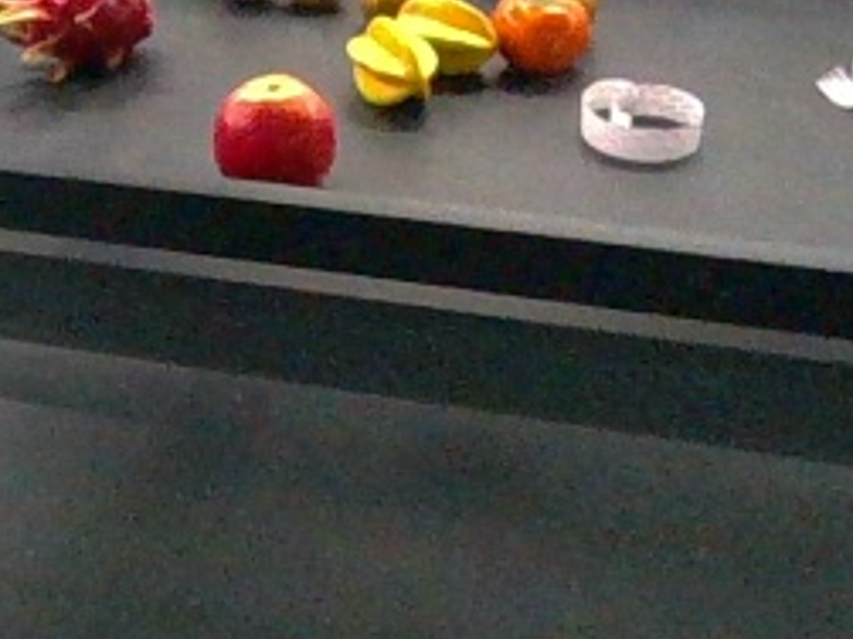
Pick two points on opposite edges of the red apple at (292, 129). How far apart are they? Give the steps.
Real size ~ 9.3 cm
Edge pixels: (216, 121), (338, 134)
Size in pixels = sqrt((338 - 216)**2 + (134 - 121)**2) = 123 px
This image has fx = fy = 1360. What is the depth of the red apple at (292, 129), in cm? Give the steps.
Depth = focal length * real size / size in pixels = 1360 * 9.3 / 123 = 102.8 cm
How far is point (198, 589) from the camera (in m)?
0.677
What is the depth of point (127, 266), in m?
0.829
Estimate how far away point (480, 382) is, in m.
0.792
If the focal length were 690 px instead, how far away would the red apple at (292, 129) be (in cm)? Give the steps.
Depth = focal length * real size / size in pixels = 690 * 9.3 / 123 = 52.2 cm
